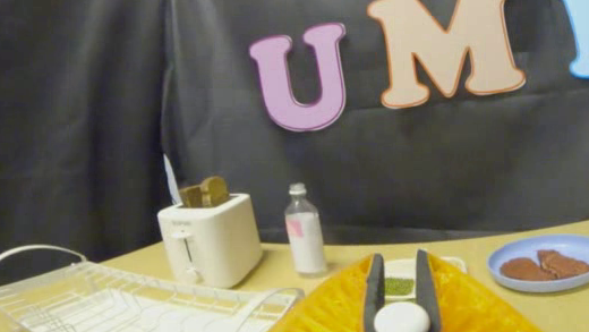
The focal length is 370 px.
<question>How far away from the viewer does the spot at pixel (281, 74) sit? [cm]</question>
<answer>106.2</answer>
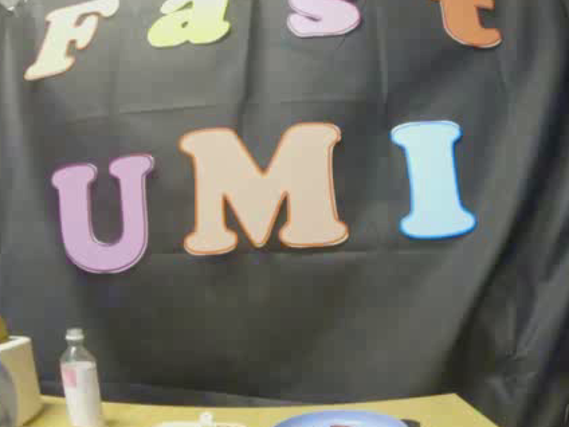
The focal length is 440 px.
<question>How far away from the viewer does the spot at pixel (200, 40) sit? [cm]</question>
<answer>113.4</answer>
